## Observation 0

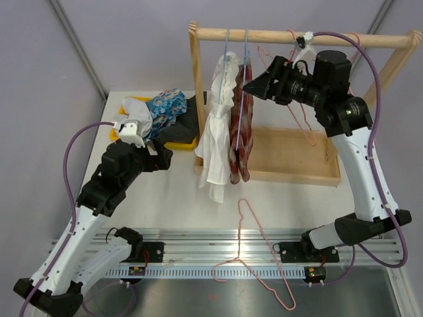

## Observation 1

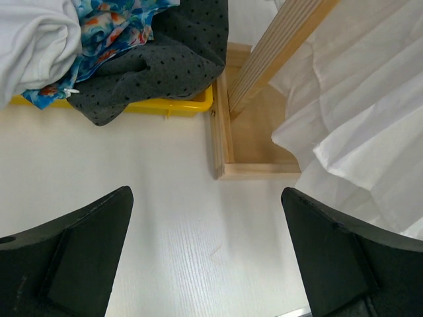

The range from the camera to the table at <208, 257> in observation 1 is 38.2 cm.
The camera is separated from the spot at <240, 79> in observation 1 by 36.7 cm.
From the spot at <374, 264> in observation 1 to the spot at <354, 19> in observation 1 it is 23.1 cm.
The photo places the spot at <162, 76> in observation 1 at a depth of 26.5 cm.
